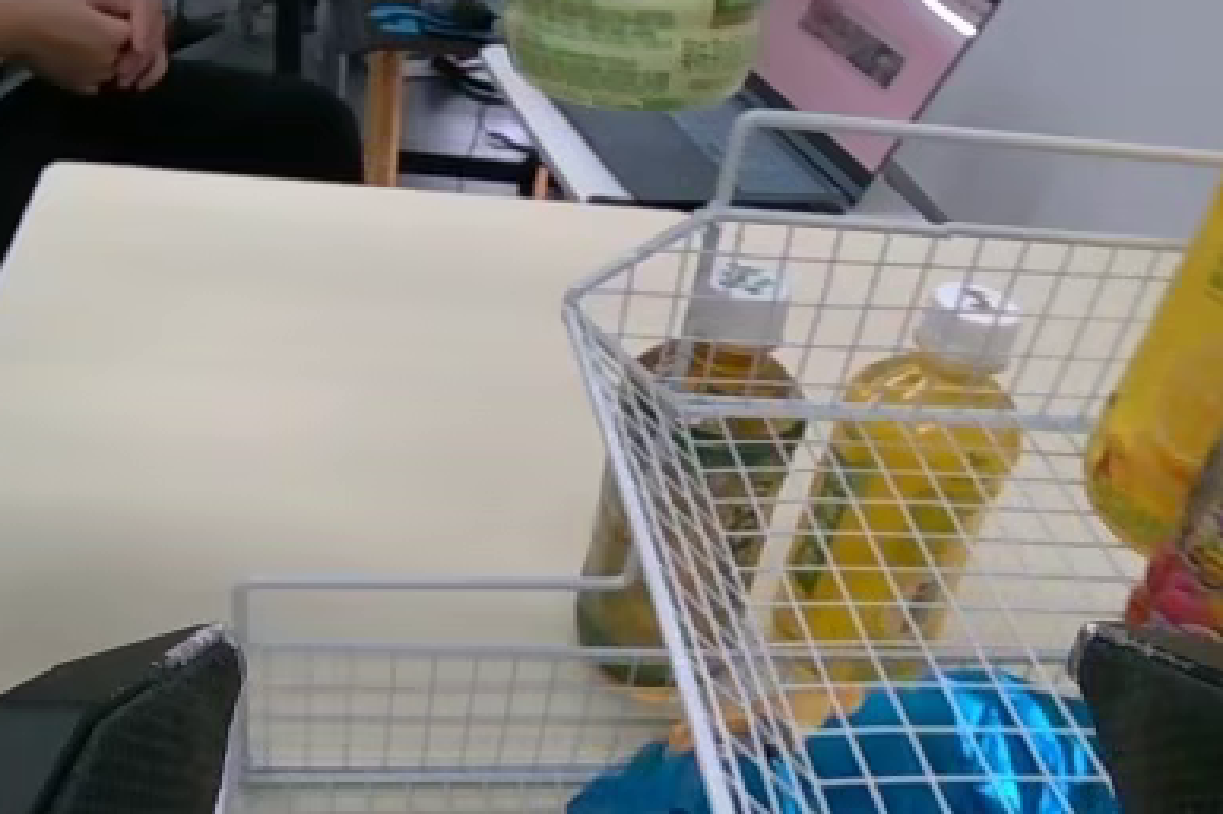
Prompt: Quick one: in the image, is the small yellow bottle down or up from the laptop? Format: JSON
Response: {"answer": "down"}

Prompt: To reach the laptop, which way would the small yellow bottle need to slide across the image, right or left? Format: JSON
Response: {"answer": "right"}

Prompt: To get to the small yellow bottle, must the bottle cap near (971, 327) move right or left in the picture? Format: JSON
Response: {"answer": "left"}

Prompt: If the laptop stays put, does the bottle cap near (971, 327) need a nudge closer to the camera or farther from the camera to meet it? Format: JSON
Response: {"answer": "farther"}

